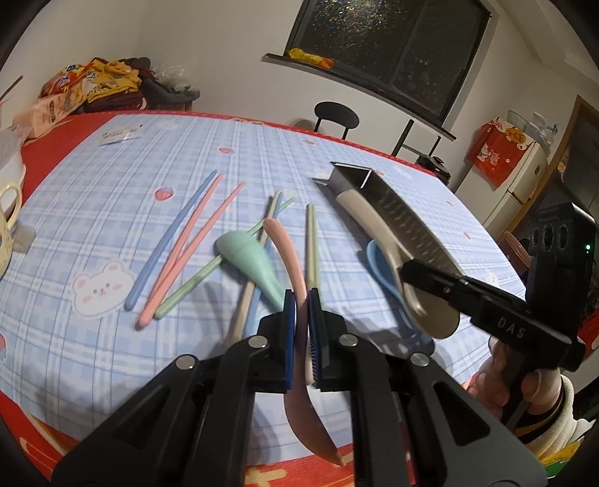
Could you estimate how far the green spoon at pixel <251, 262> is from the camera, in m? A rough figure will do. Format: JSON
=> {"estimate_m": 0.19}
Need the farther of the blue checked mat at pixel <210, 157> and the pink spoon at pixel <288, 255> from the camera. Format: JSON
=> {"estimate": "blue checked mat"}
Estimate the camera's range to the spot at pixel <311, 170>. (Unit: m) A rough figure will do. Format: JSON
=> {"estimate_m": 0.40}
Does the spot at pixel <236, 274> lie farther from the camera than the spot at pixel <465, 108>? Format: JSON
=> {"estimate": false}
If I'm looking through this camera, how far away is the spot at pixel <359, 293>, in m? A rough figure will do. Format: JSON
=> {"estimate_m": 0.23}
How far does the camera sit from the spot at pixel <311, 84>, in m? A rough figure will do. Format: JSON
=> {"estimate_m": 1.07}
